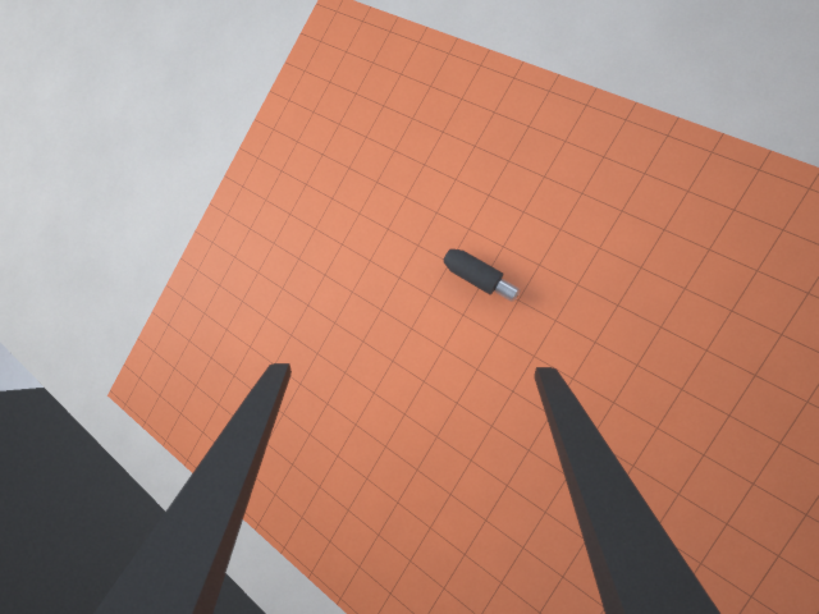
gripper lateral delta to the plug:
Right 4 cm
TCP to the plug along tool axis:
9 cm
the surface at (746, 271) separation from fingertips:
19 cm
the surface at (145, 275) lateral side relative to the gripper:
Left
